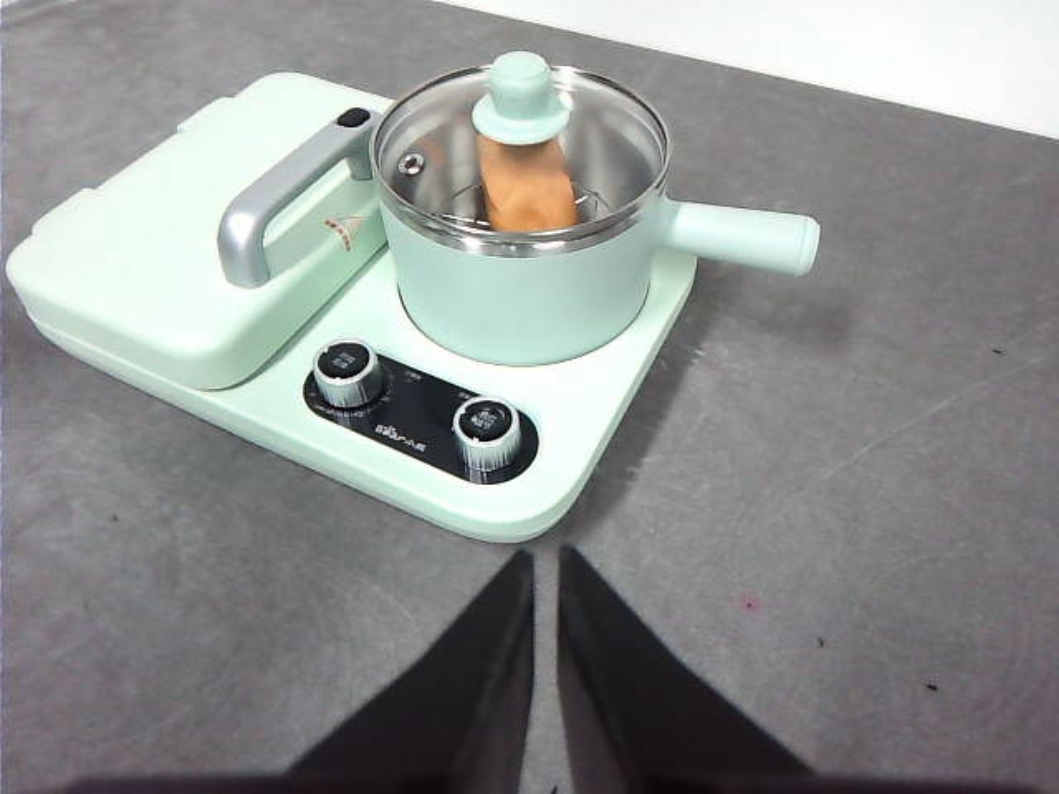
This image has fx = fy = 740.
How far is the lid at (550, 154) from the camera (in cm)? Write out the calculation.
True span ≈ 15.3 cm
Opposite edges: (371, 154), (667, 154)
Span in the image = 667 - 371 = 296 px
Distance from the camera = focal length * true span / span in the image = 740 * 15.3 / 296 = 38.2 cm
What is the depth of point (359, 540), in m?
0.409
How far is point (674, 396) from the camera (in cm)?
47.3
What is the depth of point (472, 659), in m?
0.086
